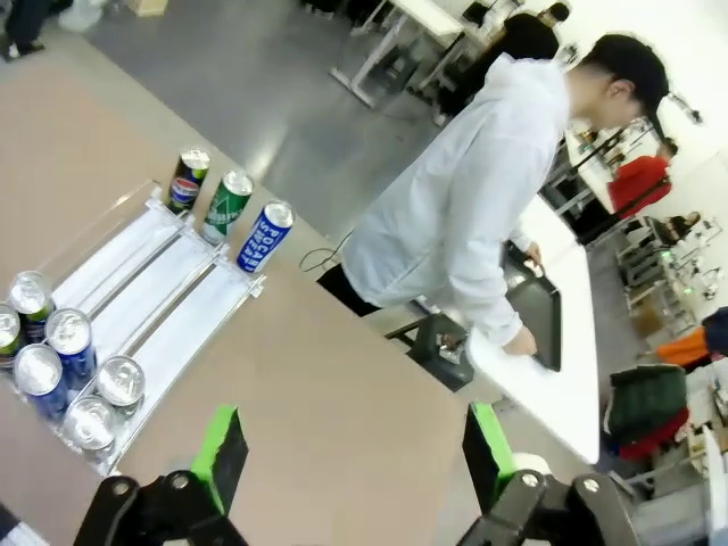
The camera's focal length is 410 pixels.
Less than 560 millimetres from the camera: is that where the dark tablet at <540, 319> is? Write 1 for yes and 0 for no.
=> 0
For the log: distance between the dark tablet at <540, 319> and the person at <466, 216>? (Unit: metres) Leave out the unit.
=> 0.518
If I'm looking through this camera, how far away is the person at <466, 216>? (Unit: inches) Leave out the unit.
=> 30.5
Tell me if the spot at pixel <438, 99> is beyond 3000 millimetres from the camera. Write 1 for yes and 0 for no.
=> 1
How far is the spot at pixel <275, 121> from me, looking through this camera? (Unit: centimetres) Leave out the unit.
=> 235.2
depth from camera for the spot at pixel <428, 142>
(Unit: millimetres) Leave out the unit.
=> 3407
